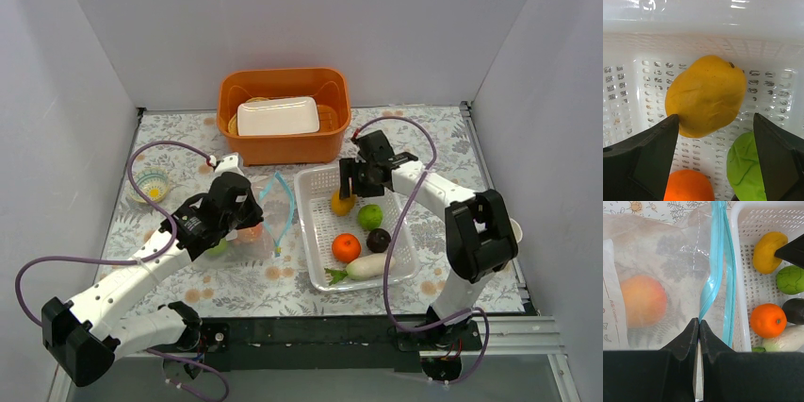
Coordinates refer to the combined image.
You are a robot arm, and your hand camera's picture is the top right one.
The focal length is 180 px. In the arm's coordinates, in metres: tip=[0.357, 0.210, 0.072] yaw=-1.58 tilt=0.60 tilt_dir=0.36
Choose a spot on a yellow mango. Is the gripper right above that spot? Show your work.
Yellow mango: pixel (706, 95)
Spot straight below the gripper: (715, 117)
Gap right in the picture: about -0.005 m
Gap up in the picture: about 0.022 m
Picture right, in the arm's axes = (cos(yaw), sin(yaw)) = (cos(-1.58), sin(-1.58)) = (-0.009, -1.000)
Picture up, in the arm's axes = (-sin(yaw), cos(yaw)) = (1.000, -0.009)
Move = gap right * picture right + gap up * picture up = -0.005 * (-0.009, -1.000) + 0.022 * (1.000, -0.009) = (0.022, 0.005) m
Target = tip + move = (0.357, 0.210) + (0.022, 0.005) = (0.379, 0.215) m
Distance to move = sqrt(0.022^2 + 0.005^2) = 0.023 m
Lined up (within 0.02 m)? 0.023 >= 0.02, so no
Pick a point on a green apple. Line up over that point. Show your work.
Green apple: pixel (746, 169)
Spot straight below the gripper: (715, 117)
Gap right in the picture: about 0.028 m
Gap up in the picture: about -0.044 m
Picture right, in the arm's axes = (cos(yaw), sin(yaw)) = (cos(-1.58), sin(-1.58)) = (-0.009, -1.000)
Picture up, in the arm's axes = (-sin(yaw), cos(yaw)) = (1.000, -0.009)
Move = gap right * picture right + gap up * picture up = 0.028 * (-0.009, -1.000) + (-0.044) * (1.000, -0.009) = (-0.044, -0.028) m
Target = tip + move = (0.357, 0.210) + (-0.044, -0.028) = (0.313, 0.182) m
Distance to move = sqrt((-0.044)^2 + (-0.028)^2) = 0.052 m
Lined up before the move (within 0.02 m)? 0.052 >= 0.02, so no
